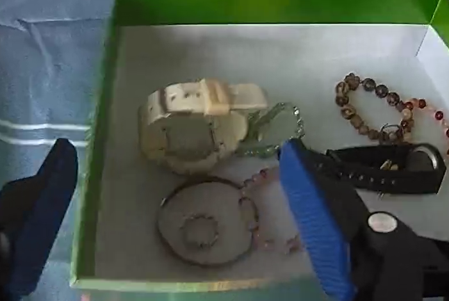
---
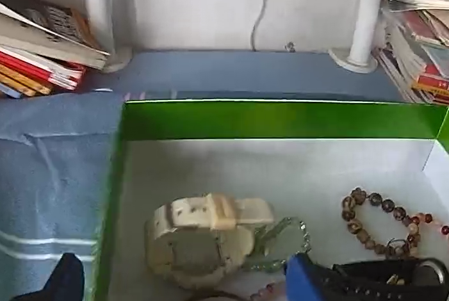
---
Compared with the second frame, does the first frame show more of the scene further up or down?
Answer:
down
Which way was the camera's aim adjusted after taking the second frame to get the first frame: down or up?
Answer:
down
